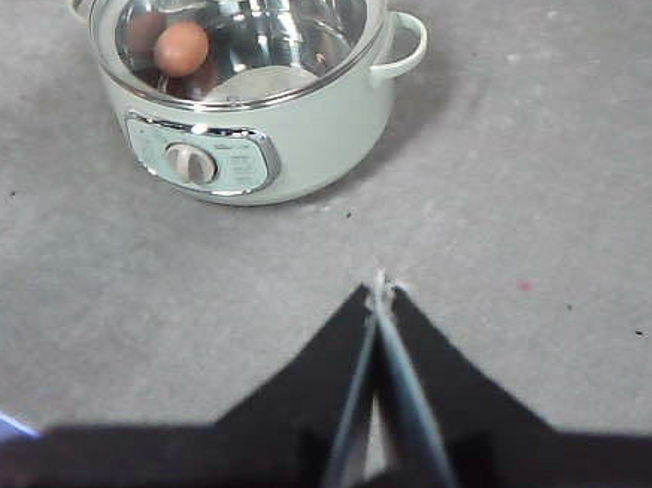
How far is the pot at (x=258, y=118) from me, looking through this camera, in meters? About 0.482 meters.
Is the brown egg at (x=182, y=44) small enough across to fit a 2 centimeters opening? No.
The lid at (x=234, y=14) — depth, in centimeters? About 60.7 centimeters.
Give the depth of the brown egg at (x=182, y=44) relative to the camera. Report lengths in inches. About 23.2 inches.
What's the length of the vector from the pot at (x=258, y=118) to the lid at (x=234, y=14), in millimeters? About 168 millimeters.
